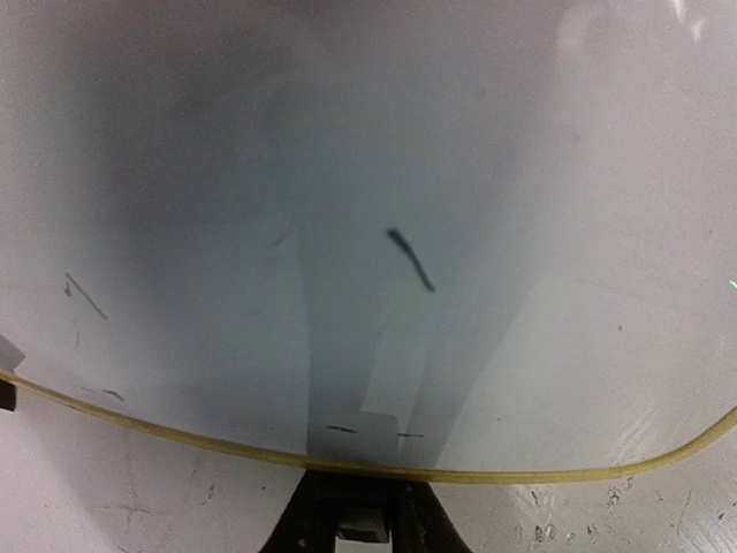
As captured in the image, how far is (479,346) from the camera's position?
0.294ft

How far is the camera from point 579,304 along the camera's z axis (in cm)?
8.4

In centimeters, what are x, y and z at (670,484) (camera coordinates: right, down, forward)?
(10.1, 6.8, 8.9)

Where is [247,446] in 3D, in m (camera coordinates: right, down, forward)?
(-0.033, 0.051, 0.108)

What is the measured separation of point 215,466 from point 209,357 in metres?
0.038

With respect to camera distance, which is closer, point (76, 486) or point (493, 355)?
point (493, 355)

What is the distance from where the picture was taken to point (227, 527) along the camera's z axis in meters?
0.104

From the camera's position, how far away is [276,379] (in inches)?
3.94

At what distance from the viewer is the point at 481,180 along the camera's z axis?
0.247ft

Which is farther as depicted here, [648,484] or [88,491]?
[88,491]

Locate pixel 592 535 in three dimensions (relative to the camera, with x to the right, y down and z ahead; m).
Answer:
(0.072, 0.080, 0.090)

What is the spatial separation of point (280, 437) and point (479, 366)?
0.058 meters

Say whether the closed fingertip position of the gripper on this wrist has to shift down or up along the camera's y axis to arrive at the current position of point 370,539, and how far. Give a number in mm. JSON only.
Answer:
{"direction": "down", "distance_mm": 23}

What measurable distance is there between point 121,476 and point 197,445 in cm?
3.8

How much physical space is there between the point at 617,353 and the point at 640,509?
0.058m

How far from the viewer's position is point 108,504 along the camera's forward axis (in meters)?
0.109

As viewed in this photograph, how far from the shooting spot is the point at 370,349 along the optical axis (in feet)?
0.305

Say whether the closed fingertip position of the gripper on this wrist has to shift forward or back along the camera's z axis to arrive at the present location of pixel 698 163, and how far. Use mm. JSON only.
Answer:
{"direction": "back", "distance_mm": 30}

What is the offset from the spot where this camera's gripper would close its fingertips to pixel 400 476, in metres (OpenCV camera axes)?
(0.009, 0.005, 0.007)

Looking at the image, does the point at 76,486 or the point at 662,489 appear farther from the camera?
the point at 76,486

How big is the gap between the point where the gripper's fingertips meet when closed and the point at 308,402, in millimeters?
25

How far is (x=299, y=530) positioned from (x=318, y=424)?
3.9 centimetres

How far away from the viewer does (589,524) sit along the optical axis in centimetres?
9.1

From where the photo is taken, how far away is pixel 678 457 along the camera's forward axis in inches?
3.54
